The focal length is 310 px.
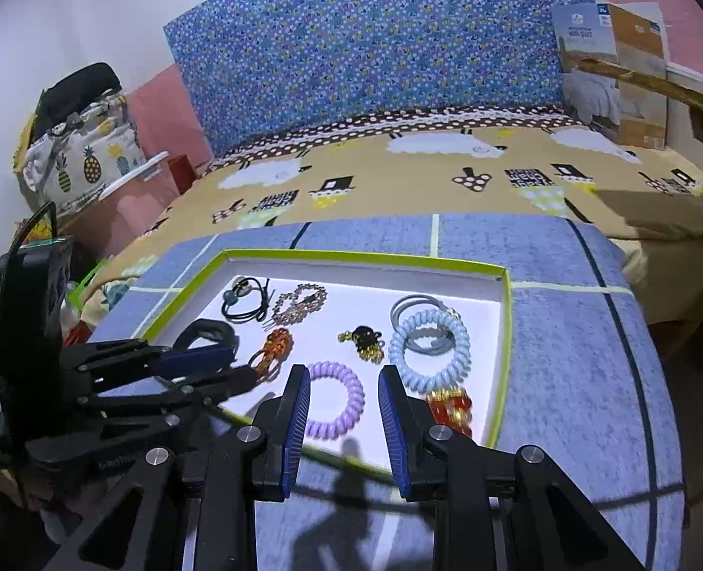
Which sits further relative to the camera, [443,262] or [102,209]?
[102,209]

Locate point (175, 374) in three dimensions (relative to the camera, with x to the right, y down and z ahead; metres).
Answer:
(-0.117, 0.058, 0.175)

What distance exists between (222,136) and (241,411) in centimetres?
148.5

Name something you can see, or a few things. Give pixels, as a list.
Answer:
- light blue coil tie (429, 344)
- purple coil tie (332, 400)

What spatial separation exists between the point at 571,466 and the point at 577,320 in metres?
0.111

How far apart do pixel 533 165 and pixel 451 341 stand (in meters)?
0.601

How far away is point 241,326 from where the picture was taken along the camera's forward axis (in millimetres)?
258

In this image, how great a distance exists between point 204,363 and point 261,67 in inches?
53.75

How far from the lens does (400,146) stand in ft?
2.719

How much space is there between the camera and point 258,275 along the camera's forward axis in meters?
0.310

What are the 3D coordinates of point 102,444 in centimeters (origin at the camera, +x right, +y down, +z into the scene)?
(-10.1, 6.4, 8.2)

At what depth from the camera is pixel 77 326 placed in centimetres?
71.1

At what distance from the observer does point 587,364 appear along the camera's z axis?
6.09 inches

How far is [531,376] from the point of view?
0.535 ft

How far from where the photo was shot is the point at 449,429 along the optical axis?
7.8 centimetres

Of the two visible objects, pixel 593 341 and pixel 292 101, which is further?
pixel 292 101

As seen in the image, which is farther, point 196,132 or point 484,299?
point 196,132

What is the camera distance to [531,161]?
60.0 centimetres
